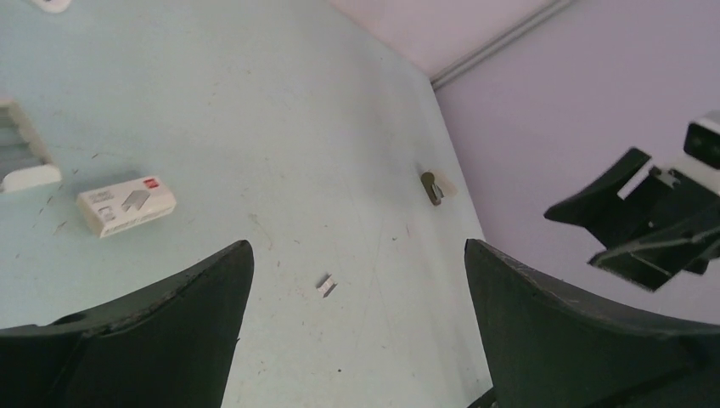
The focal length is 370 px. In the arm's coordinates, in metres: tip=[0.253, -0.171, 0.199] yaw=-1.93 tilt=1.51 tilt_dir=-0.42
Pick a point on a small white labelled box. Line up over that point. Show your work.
Small white labelled box: at (123, 204)
Where the gripper would land: (157, 336)
Gap right in the picture: about -0.056 m
Gap up in the picture: about 0.074 m
Picture right, in the arm's axes = (cos(yaw), sin(yaw)) = (cos(-1.93), sin(-1.93)) = (-0.352, -0.936)
Picture up, in the arm's axes = (-sin(yaw), cos(yaw)) = (0.936, -0.352)
Move = gap right * picture right + gap up * picture up = -0.056 * (-0.352, -0.936) + 0.074 * (0.936, -0.352) = (0.089, 0.026) m
New position = tip + move = (0.253, -0.171) + (0.089, 0.026) = (0.342, -0.145) m
Distance to move = sqrt(0.089^2 + 0.026^2) = 0.093 m
Lined up before moving (within 0.02 m)? 0.093 >= 0.02, so no
